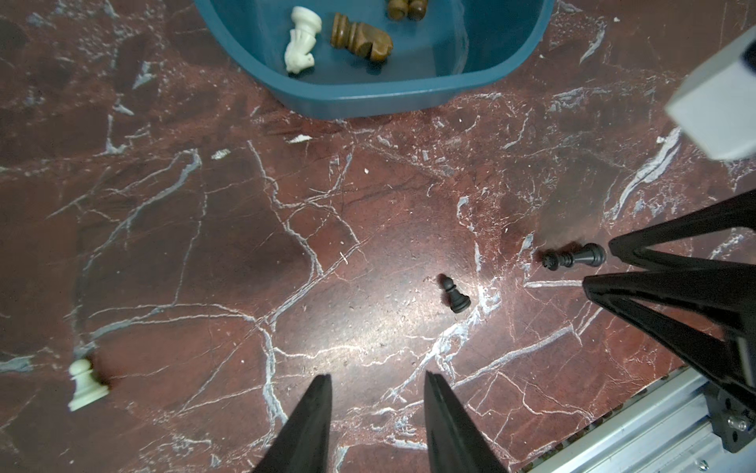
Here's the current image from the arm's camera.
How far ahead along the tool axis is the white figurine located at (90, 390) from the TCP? Looks like 3.7 centimeters.
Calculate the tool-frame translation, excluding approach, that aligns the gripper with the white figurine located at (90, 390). It's 16.7 centimeters to the left and 5.6 centimeters down.
